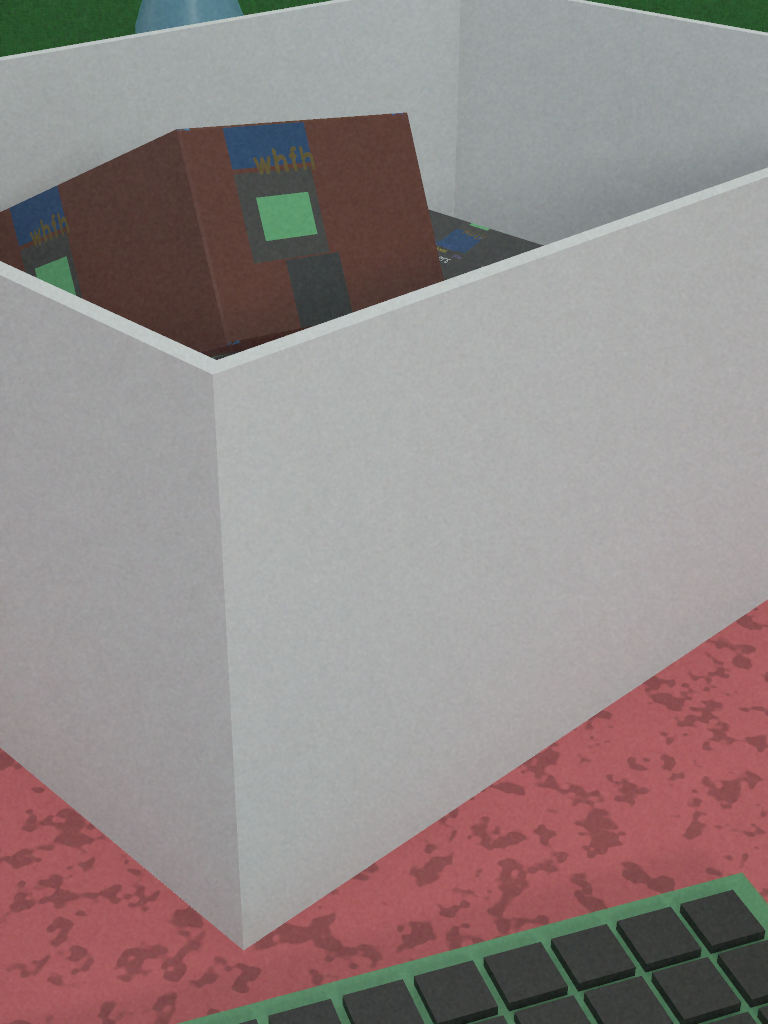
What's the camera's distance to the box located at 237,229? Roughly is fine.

It's 0.45 m away.

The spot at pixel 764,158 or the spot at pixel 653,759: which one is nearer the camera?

The spot at pixel 653,759 is closer.

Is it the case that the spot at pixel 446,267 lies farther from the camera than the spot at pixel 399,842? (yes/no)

yes

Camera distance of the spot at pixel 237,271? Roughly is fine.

Around 0.45 m.

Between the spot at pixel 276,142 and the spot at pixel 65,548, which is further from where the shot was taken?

The spot at pixel 276,142 is the more distant one.

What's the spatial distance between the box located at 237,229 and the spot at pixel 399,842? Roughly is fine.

That's roughly 0.19 m.

